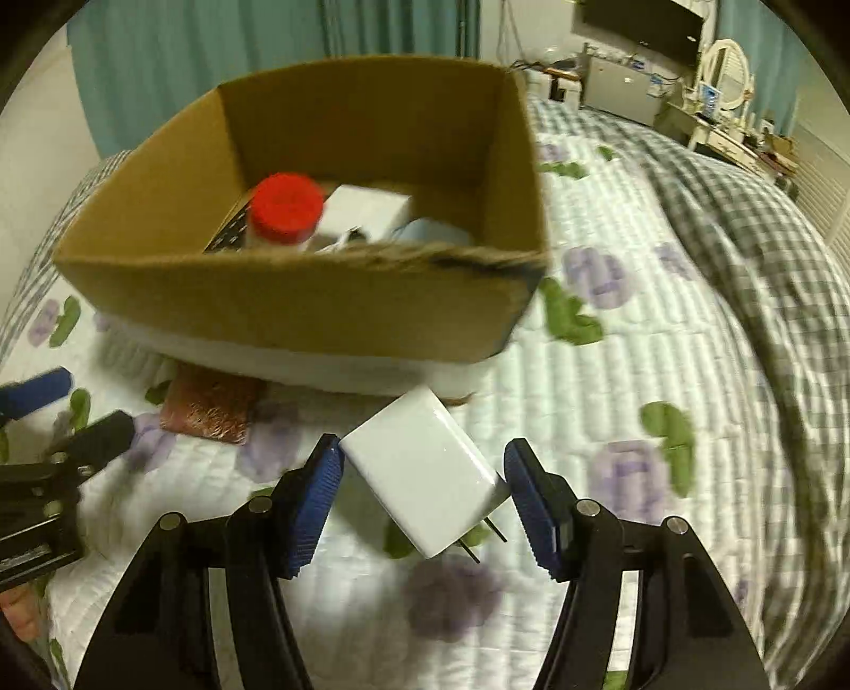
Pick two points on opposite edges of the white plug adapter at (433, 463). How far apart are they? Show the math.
True span ≈ 3.6 cm
Edge pixels: (381, 504), (469, 436)
Apparent span = √((469 − 381)² + (504 − 436)²) = 111 px
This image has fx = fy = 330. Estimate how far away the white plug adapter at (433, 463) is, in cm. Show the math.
Distance from the camera = focal length × true span / apparent span = 330 × 3.6 / 111 = 10.7 cm
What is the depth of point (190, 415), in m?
0.155
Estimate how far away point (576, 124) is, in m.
0.286
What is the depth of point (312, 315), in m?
0.090
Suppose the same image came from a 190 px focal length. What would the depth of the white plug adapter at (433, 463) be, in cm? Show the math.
Distance from the camera = focal length × true span / apparent span = 190 × 3.6 / 111 = 6.2 cm
